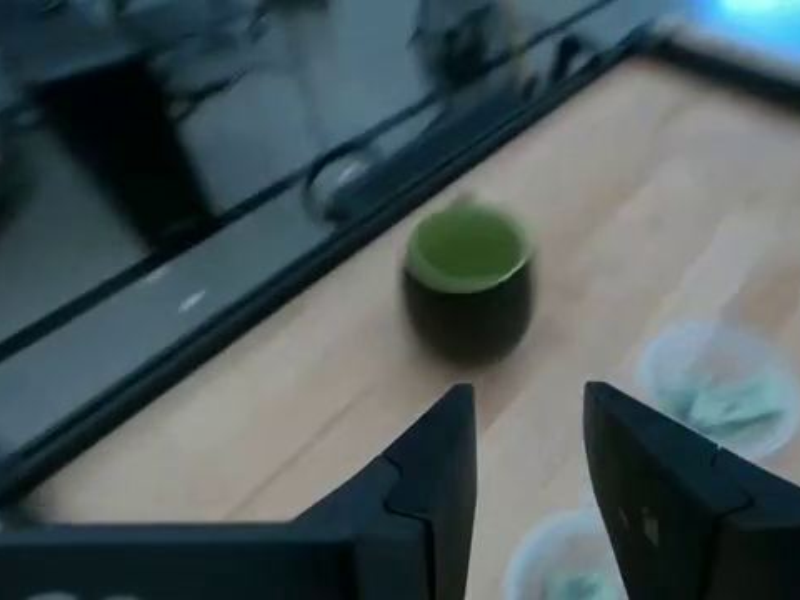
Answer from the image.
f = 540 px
gap between jaw tips and the mug at pixel 470,285?
a. 6.7 inches b. 9.5 inches c. 4.7 inches
b
From the wrist camera view, how far is the cups at pixel 719,392 from the fingertips?
a. 14.0 inches b. 9.0 inches c. 22.0 inches d. 34.4 inches
a
